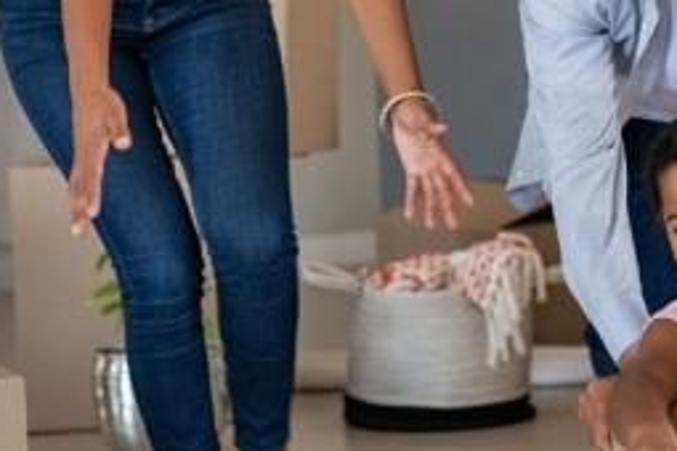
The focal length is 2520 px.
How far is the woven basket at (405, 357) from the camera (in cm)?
390.6
